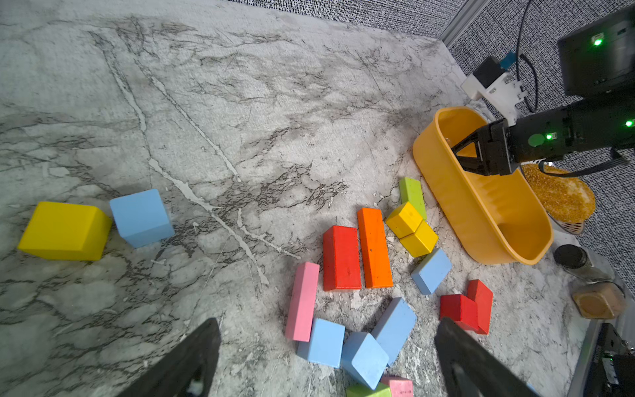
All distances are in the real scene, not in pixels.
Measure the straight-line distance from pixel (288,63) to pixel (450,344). They're about 36.1 centimetres apart.
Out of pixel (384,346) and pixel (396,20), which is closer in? It looks like pixel (384,346) is nearer.
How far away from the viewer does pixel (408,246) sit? Estimated at 28.4 centimetres.
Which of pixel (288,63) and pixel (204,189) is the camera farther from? The farther one is pixel (288,63).
